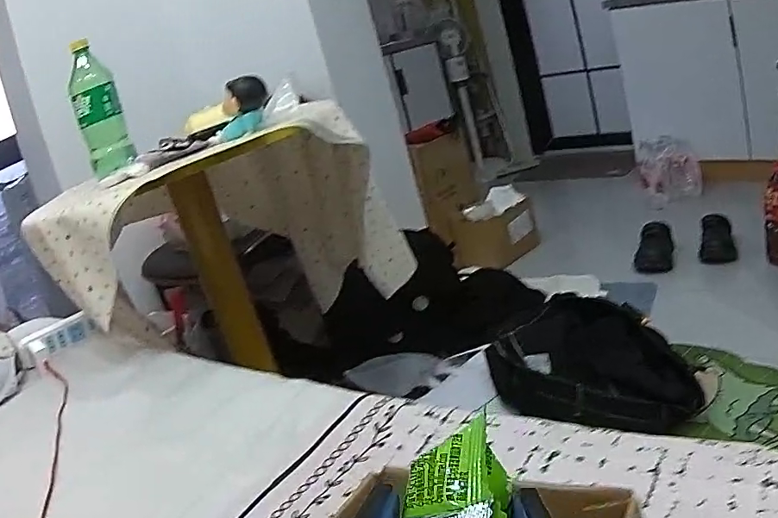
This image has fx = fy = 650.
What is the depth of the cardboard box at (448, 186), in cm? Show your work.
Actual size ~ 27.5 cm
Opposite edges: (434, 140), (459, 220)
Apparent size = sqrt((459 - 434)**2 + (220 - 140)**2) = 84 px
Distance = focal length * actual size / apparent size = 650 * 27.5 / 84 = 212.8 cm
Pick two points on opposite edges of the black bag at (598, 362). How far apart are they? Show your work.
Actual size ~ 39.7 cm
Opposite edges: (488, 346), (695, 377)
Apparent size = sqrt((695 - 488)**2 + (377 - 346)**2) = 209 px
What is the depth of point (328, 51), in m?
1.58
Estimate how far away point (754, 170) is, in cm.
224.3
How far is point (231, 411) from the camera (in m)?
0.68
